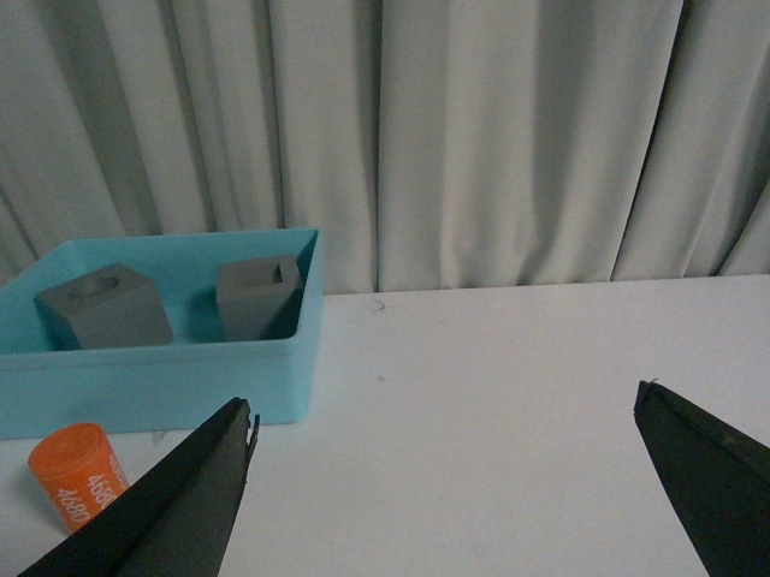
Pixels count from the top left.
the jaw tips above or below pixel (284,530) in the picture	above
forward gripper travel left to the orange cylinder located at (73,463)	14.2 cm
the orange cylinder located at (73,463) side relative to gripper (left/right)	left
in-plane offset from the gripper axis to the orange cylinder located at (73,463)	21.7 cm to the left; 18.8 cm down
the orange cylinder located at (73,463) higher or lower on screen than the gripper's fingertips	lower
